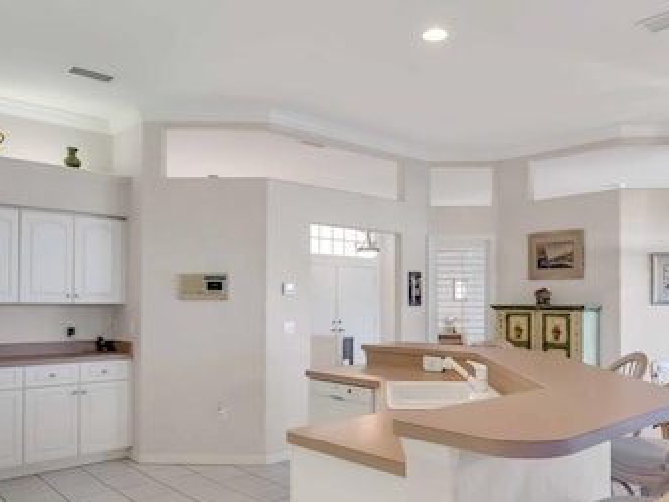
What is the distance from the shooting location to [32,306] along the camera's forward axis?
501cm

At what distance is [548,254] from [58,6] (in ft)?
14.9

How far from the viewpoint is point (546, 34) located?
3.57m

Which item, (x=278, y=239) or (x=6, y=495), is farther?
(x=278, y=239)

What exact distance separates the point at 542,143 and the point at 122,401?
182 inches

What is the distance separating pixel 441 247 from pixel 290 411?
2463 mm

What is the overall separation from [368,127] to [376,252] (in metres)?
1.76

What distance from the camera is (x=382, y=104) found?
16.0 ft

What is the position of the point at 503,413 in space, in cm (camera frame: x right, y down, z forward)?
(46, 44, 154)

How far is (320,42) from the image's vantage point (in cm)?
378

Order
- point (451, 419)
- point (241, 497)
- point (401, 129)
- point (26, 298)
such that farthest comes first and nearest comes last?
point (401, 129)
point (26, 298)
point (241, 497)
point (451, 419)

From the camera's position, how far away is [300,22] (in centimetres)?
353

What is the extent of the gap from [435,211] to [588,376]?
4.00 metres

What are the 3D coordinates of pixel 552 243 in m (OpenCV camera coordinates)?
(2.18, -0.07, 5.71)

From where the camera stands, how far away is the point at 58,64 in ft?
13.8

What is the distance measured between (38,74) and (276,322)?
8.34ft

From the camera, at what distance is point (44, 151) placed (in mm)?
5194

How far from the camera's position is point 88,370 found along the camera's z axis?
475 centimetres

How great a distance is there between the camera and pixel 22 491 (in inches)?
163

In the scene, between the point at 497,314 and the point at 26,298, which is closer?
the point at 26,298

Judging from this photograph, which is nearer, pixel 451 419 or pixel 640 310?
pixel 451 419

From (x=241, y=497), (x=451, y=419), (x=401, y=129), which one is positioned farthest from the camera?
(x=401, y=129)

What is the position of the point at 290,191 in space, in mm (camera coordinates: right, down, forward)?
(-367, -503, 5142)
